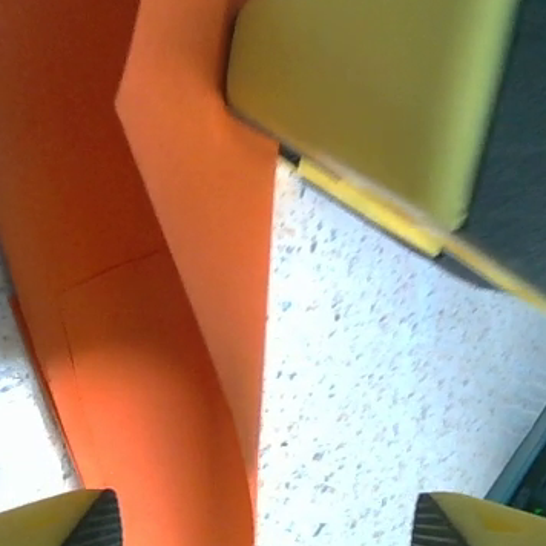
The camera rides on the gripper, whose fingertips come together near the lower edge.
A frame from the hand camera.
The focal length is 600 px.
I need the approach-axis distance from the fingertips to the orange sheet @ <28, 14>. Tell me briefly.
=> Looks like 0.027m.
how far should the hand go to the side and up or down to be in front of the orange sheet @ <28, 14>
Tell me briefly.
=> I'd say 0.035m to the left and 0.071m up.
